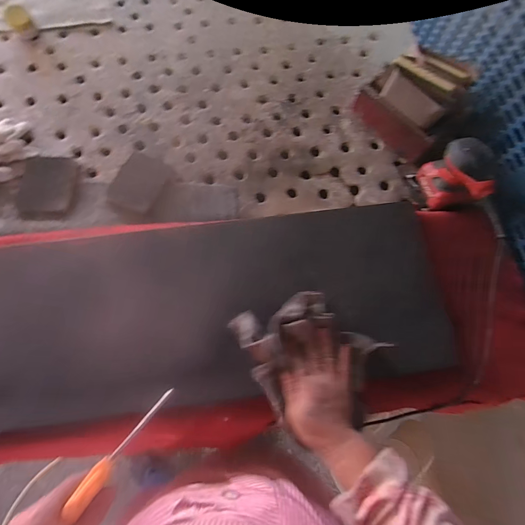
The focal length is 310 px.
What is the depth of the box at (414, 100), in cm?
63.3
